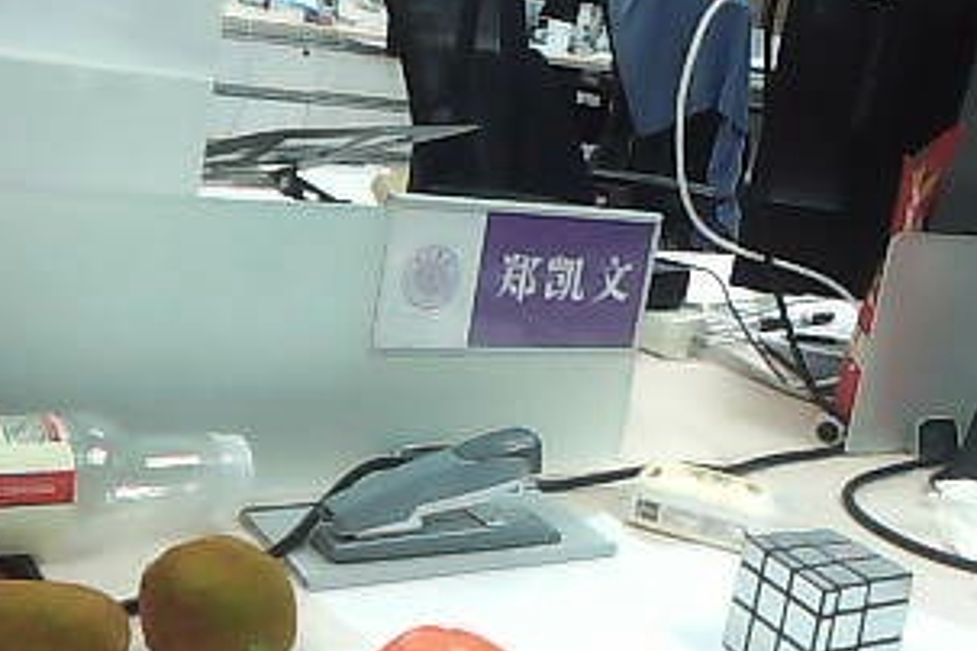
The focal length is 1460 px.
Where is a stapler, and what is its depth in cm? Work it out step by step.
Location: (453, 497)
Opposite edges: (317, 516), (531, 485)
Apparent size = √((531 − 317)² + (516 − 485)²) = 216 px
Actual size ≈ 11.6 cm
Distance from the camera = focal length × actual size ÷ apparent size = 1460 × 11.6 ÷ 216 = 78.4 cm
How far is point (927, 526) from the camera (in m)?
0.921
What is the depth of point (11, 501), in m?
0.642
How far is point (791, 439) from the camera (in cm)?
105.7
